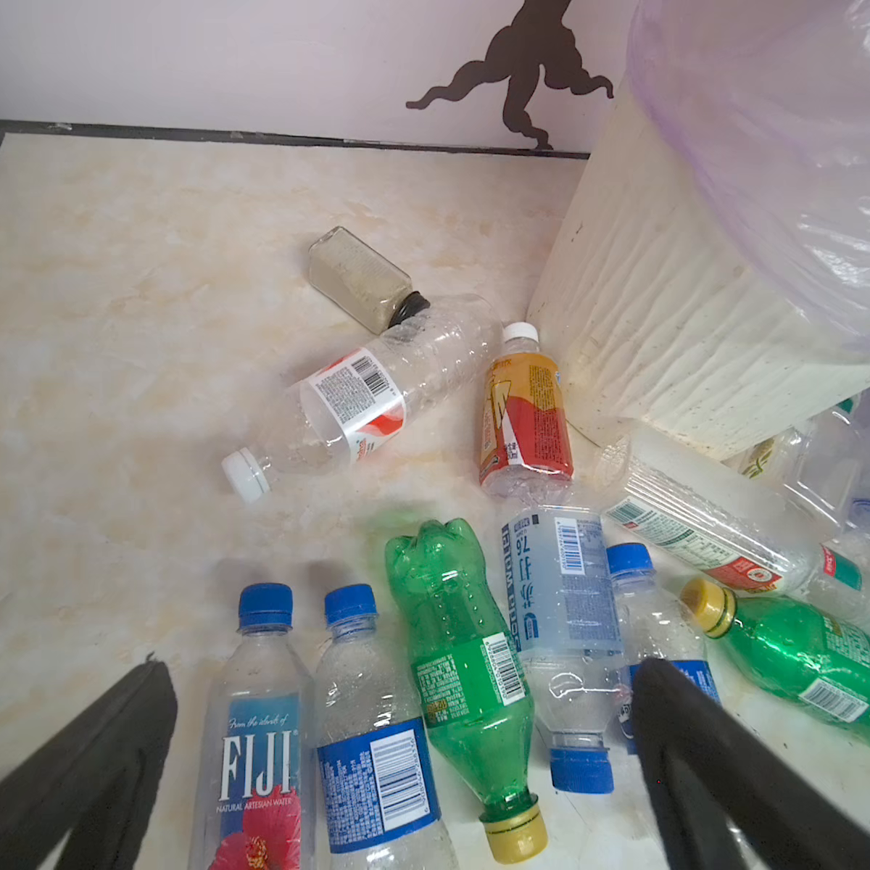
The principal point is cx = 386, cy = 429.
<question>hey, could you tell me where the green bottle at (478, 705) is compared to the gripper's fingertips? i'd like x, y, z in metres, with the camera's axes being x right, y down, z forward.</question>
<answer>0.042, 0.086, 0.153</answer>
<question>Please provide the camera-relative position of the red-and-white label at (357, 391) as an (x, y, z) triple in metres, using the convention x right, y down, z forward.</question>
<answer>-0.025, -0.017, 0.319</answer>
